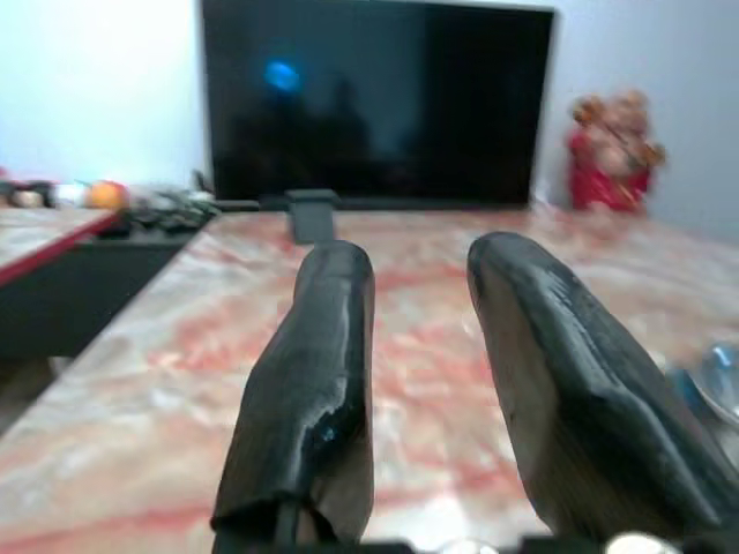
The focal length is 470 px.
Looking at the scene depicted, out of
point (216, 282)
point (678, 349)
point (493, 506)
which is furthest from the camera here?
point (216, 282)

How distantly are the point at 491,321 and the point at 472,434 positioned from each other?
0.849ft

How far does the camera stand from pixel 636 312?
55.4 cm

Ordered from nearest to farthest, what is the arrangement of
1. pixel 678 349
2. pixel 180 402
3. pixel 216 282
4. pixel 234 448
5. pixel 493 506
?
pixel 234 448 < pixel 493 506 < pixel 180 402 < pixel 678 349 < pixel 216 282

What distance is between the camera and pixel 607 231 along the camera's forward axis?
3.362 feet

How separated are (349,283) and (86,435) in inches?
12.24

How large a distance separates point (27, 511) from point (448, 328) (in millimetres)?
363

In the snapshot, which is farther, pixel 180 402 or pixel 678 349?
pixel 678 349

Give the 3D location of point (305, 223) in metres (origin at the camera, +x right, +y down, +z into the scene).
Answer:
(-0.097, -0.077, 0.727)

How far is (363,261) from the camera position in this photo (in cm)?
8.9

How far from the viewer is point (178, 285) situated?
1.889ft

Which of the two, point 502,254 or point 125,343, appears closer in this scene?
point 502,254

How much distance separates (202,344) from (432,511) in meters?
0.267

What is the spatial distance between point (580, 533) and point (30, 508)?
0.289 meters

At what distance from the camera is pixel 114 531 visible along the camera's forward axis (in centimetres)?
23.7

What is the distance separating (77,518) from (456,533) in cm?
19.9

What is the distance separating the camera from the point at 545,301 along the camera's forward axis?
0.227 feet

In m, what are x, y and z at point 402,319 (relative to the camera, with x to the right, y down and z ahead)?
(0.037, 0.050, 0.503)

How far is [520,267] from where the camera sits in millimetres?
78

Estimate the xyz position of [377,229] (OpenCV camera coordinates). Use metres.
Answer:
(0.018, -0.086, 0.926)

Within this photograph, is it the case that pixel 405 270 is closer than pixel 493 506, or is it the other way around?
pixel 493 506

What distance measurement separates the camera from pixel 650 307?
0.573m

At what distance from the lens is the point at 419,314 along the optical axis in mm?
519
